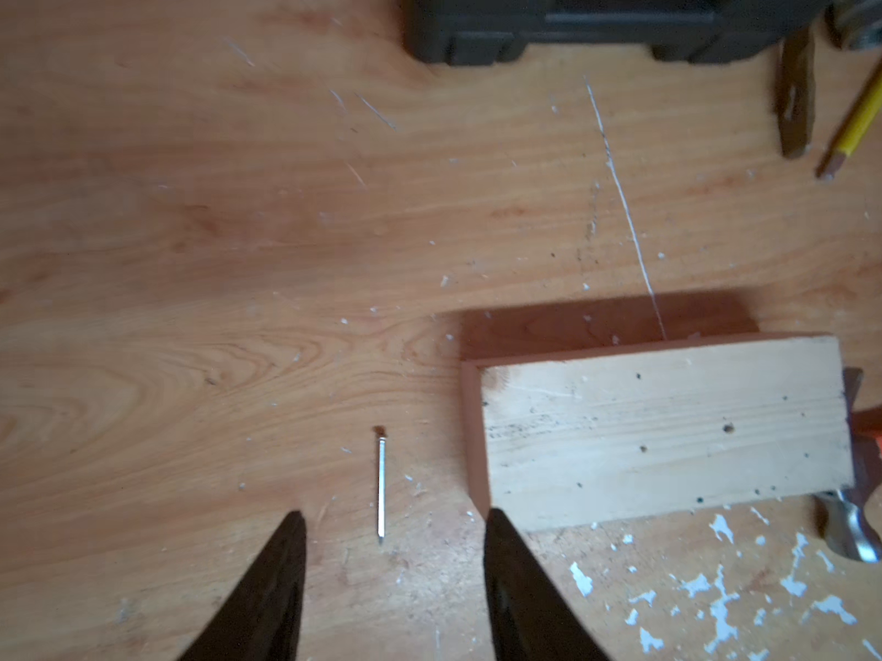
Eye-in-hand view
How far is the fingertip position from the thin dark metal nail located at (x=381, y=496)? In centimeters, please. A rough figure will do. 13 centimeters
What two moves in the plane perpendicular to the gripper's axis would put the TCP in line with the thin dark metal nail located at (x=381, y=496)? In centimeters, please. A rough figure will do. 1 centimeter left / 9 centimeters down
